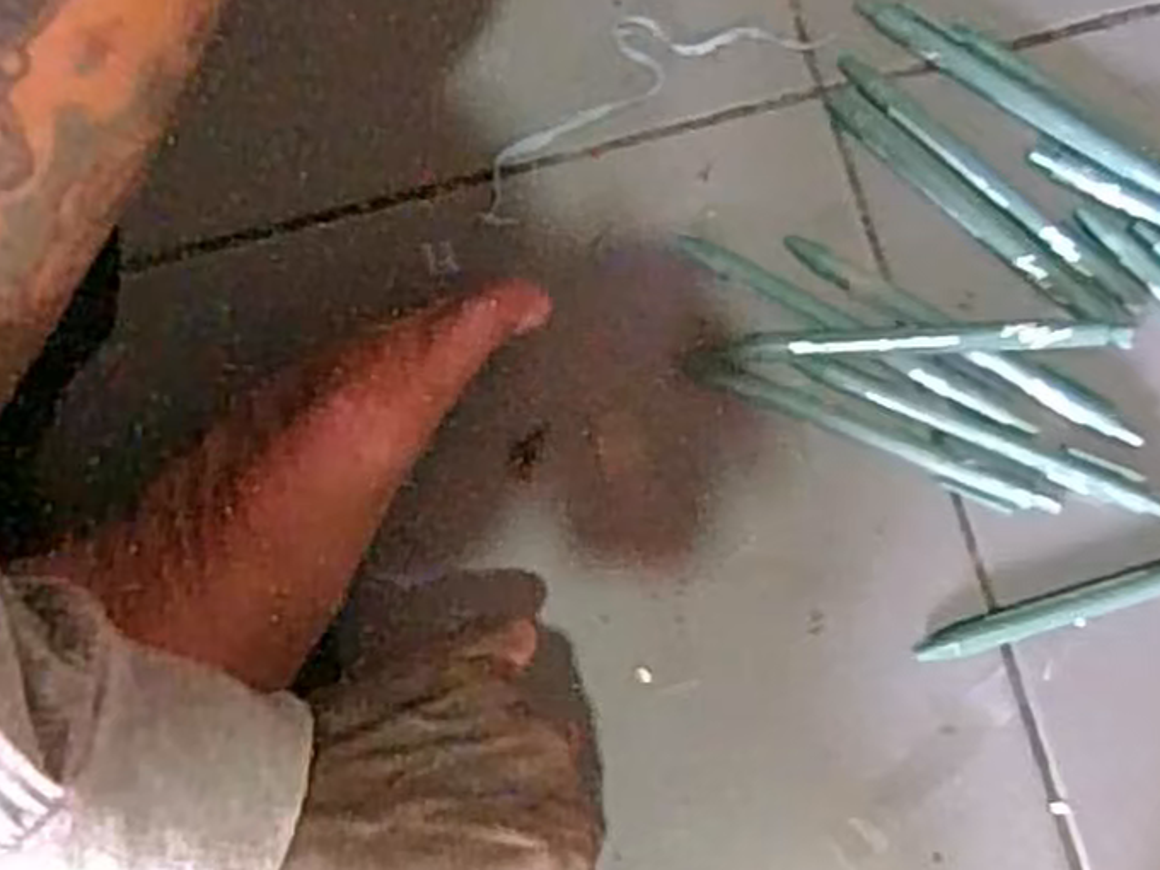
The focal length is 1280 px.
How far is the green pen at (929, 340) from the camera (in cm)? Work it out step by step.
Edge pixels: (727, 345), (1133, 332)
Physical span across the line of sight ≈ 14.5 cm
Span in the image = √((1133 - 727)² + (345 - 332)²) = 406 px
Depth = focal length × physical span / span in the image = 1280 × 14.5 / 406 = 45.7 cm
